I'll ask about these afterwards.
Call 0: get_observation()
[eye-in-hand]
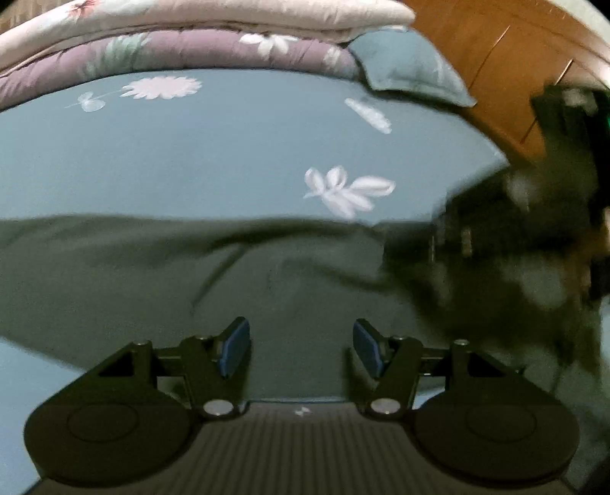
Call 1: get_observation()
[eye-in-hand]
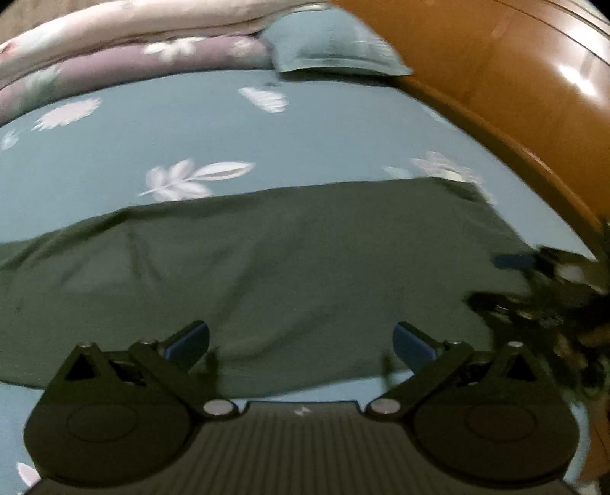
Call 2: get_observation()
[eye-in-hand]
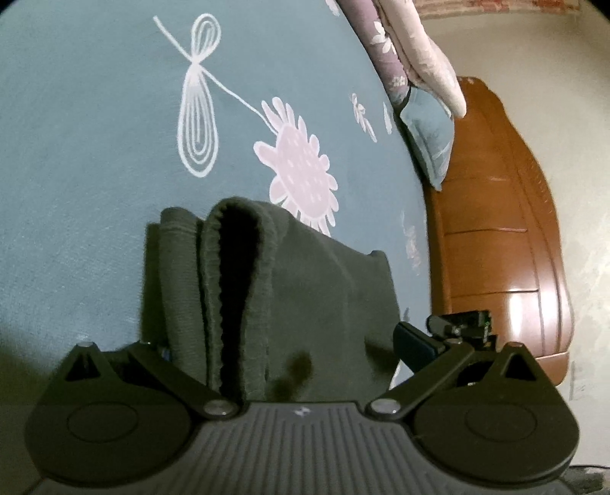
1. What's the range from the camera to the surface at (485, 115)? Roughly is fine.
119 centimetres
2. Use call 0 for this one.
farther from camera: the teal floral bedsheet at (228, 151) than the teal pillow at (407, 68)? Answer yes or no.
no
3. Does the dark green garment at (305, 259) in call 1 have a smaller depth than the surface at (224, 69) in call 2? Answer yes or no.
no
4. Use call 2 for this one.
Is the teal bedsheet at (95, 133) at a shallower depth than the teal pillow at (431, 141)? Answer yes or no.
yes
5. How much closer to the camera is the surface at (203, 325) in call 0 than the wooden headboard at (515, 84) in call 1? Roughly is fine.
30 centimetres
